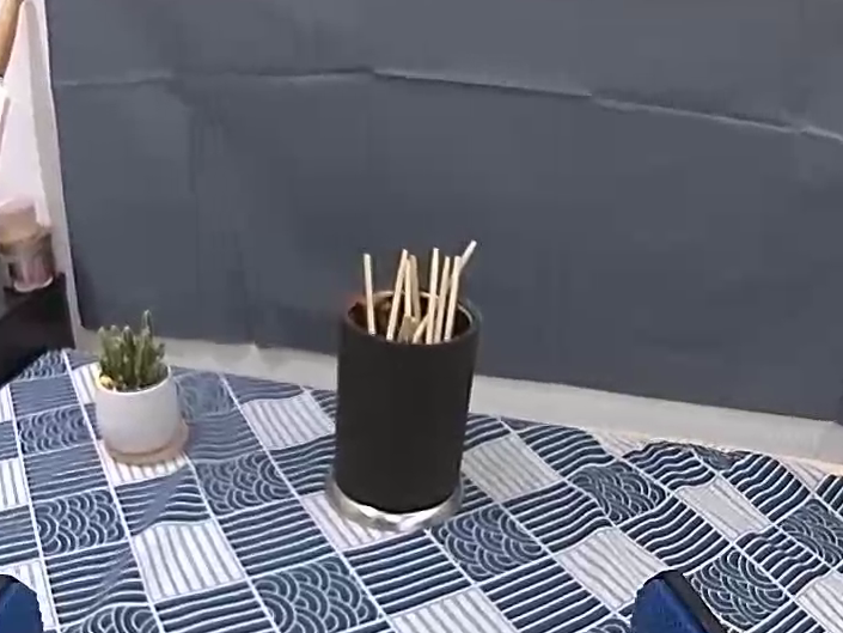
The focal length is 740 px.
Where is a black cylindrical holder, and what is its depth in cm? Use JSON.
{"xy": [398, 396], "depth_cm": 54.8}
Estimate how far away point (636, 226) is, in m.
0.665
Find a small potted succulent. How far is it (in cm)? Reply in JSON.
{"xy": [139, 418], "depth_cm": 63.0}
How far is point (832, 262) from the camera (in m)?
0.617
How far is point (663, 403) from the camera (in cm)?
74.3
